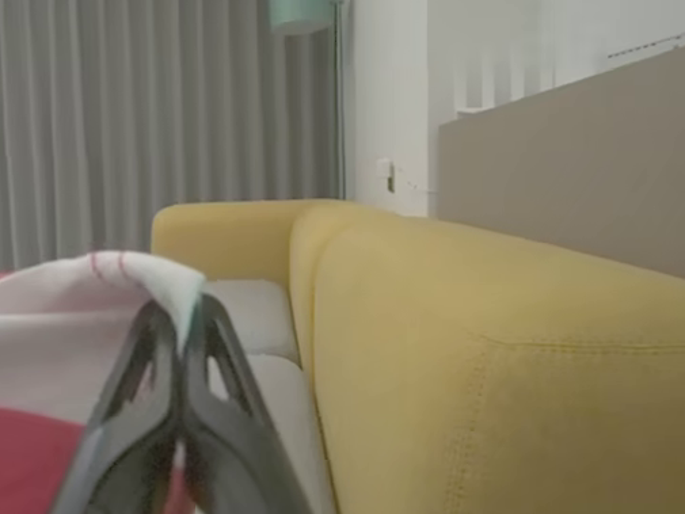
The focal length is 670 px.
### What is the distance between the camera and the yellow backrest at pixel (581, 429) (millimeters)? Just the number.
491

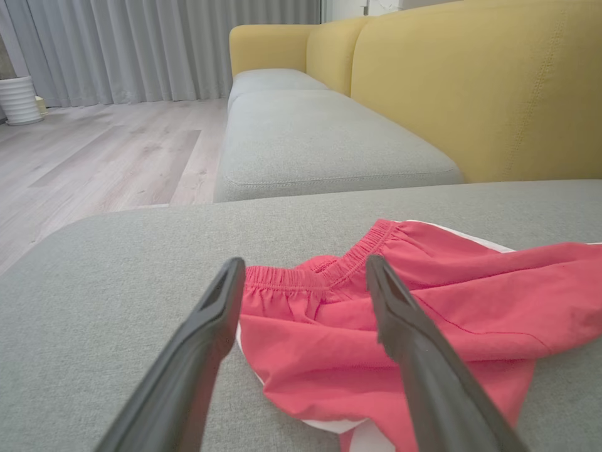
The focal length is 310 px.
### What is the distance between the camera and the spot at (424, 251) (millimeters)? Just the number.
281

